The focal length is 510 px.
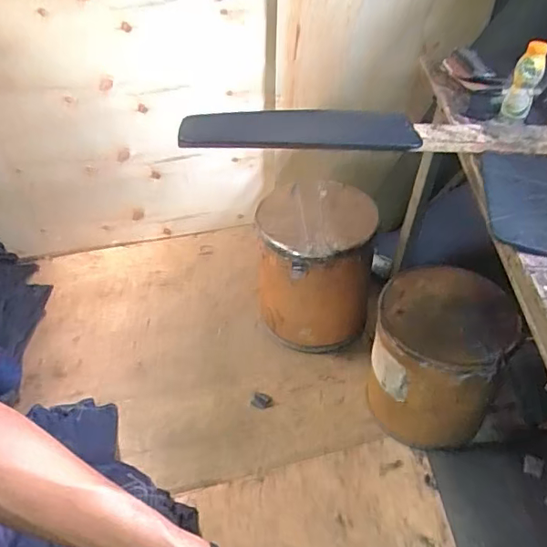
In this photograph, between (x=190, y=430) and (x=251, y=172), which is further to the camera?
(x=251, y=172)

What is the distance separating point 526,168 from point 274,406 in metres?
1.037

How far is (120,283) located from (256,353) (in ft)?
1.947

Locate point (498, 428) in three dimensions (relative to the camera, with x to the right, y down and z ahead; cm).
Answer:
(69.8, 48.0, 159.7)

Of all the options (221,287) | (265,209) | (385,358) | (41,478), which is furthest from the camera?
(221,287)

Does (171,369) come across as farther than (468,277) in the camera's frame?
Yes

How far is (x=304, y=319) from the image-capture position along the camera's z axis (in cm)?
179.8

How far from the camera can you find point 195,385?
1.772m

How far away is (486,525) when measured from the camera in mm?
1339

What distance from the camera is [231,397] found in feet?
5.691

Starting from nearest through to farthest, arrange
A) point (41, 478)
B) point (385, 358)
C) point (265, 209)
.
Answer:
1. point (41, 478)
2. point (385, 358)
3. point (265, 209)

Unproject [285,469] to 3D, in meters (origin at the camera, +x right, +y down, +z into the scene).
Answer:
(0.035, 0.565, 1.477)

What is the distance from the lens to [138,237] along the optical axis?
2.165m

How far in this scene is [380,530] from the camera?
135.0 centimetres

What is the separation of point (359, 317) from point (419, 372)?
0.483 m

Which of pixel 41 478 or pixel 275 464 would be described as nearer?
pixel 41 478

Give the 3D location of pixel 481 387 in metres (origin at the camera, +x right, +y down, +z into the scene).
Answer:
(0.513, 0.282, 1.264)

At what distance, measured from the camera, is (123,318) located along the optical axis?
1.854 metres

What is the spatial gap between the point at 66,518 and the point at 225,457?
1.242 m

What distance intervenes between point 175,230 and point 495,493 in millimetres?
1507

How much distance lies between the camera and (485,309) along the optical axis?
4.384 ft

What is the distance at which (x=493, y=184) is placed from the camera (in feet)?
3.327

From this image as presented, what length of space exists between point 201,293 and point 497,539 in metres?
1.292
